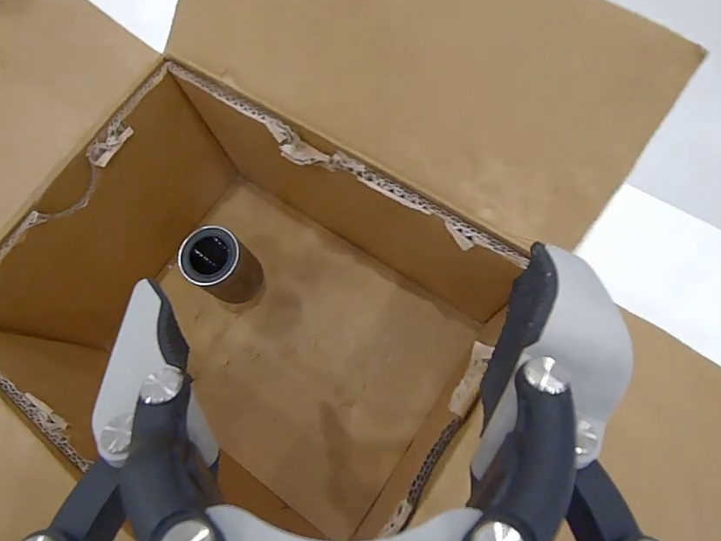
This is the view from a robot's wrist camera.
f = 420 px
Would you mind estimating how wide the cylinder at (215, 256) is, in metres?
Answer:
0.045 metres
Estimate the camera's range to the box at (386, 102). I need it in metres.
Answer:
0.235 metres
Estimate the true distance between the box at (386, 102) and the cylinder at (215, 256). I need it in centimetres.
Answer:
20.7 centimetres
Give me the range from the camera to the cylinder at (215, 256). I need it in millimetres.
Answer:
361 millimetres
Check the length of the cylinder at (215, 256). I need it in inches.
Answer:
3.0 inches
